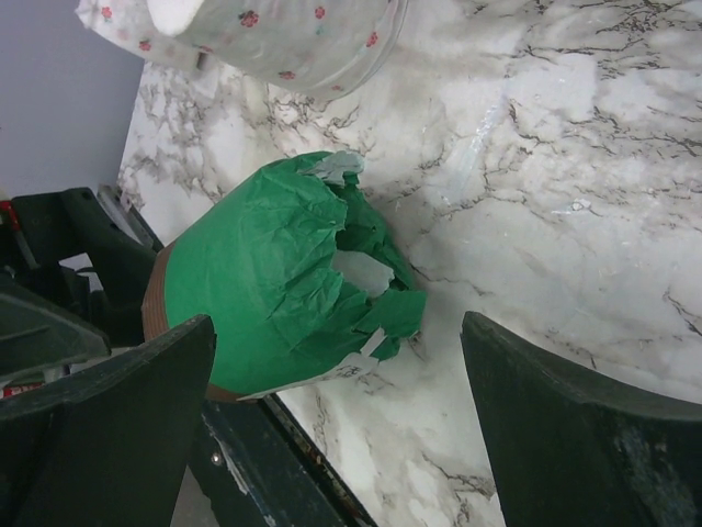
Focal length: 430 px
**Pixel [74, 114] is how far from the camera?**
around 58.0 centimetres

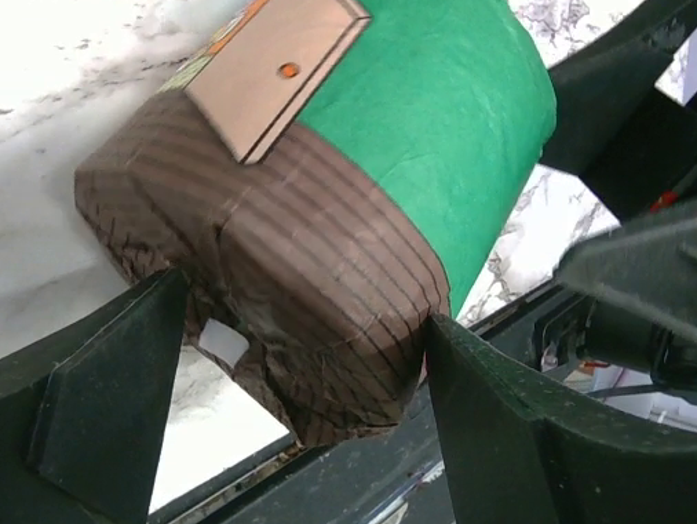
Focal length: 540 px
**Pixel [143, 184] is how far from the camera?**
around 12.1 centimetres

